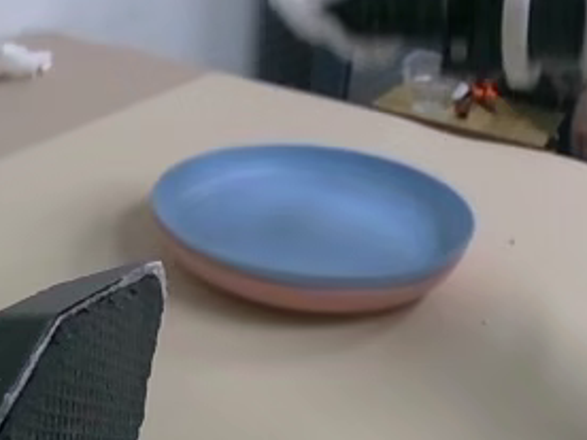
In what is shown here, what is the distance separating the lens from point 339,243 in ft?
1.670

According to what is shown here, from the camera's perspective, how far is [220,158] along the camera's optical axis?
0.556 meters

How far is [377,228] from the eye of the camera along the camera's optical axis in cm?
53.4

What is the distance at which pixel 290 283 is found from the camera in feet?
1.346

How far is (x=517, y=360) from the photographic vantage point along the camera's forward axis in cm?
42.1

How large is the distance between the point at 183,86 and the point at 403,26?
414 millimetres

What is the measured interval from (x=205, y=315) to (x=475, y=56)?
18.4cm

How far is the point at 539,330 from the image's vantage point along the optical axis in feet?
1.475

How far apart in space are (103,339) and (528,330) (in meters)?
0.393

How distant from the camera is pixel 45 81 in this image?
0.755 m

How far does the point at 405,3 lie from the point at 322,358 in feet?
0.574

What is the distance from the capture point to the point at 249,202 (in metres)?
0.540

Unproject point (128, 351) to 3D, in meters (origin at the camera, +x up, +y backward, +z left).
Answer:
(-0.014, -0.094, 0.018)

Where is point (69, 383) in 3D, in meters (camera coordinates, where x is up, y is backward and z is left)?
(-0.015, -0.079, 0.020)

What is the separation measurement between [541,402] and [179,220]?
0.743 ft

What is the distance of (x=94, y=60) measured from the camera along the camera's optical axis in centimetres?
81.6

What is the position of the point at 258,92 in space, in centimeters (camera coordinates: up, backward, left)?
(11.9, -79.0, 3.1)

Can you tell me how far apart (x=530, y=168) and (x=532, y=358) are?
0.956 ft
